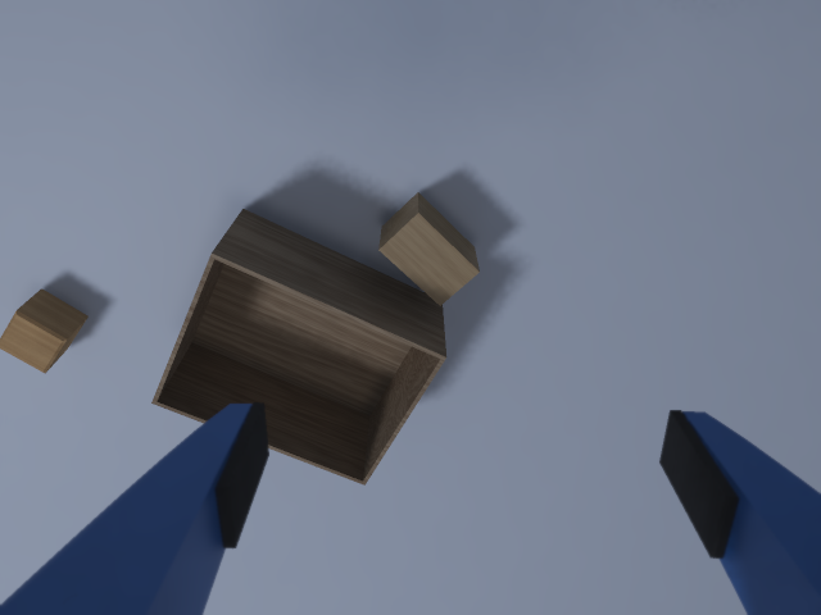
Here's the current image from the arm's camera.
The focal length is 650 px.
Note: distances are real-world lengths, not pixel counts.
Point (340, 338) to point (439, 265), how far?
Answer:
about 8.3 cm
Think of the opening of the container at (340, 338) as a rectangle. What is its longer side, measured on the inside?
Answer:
about 11.0 cm
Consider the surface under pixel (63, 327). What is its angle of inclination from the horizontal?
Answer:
about 90 degrees
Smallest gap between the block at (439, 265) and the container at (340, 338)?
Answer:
about 1.0 cm
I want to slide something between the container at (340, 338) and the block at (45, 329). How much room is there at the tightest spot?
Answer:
about 5.4 cm
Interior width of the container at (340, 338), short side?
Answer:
about 8.4 cm
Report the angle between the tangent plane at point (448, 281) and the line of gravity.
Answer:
about 90 degrees
